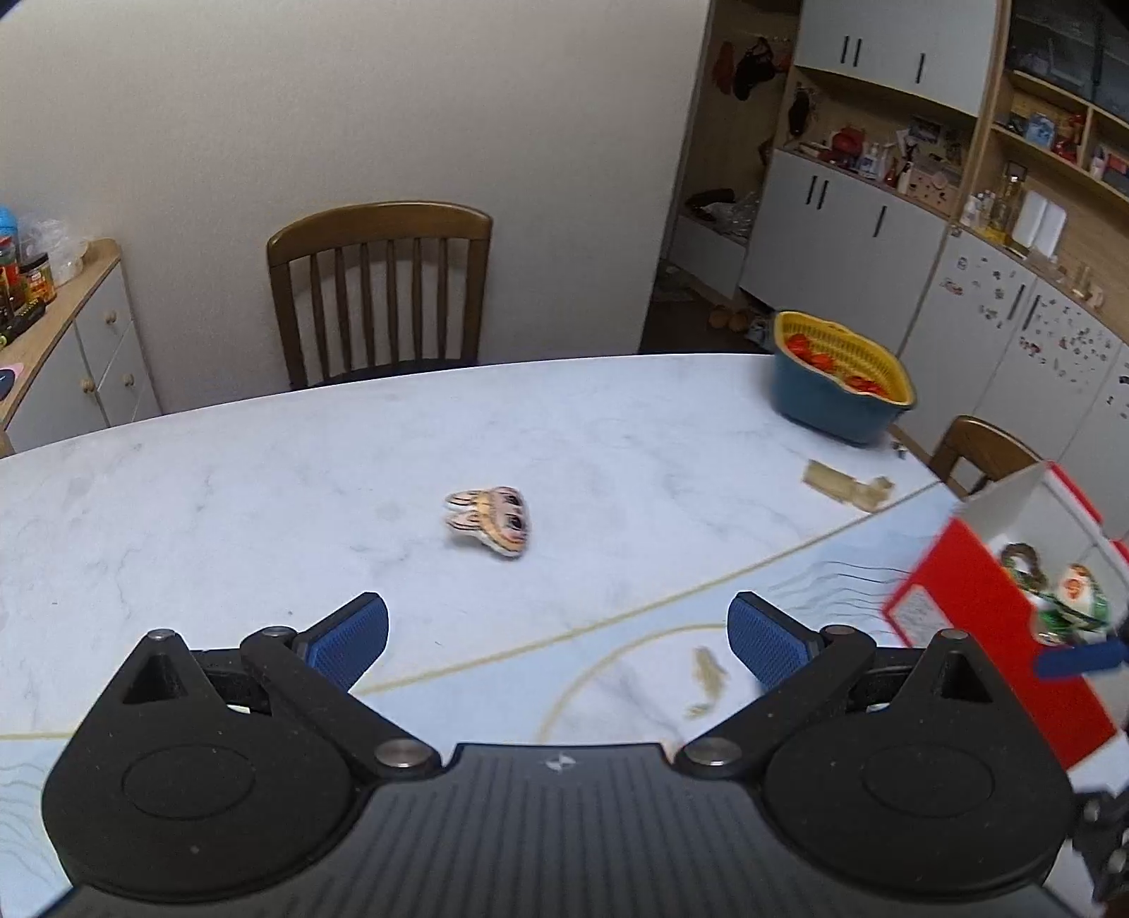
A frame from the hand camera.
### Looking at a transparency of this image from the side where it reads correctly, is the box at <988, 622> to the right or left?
right

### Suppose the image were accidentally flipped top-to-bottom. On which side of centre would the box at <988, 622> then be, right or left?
right

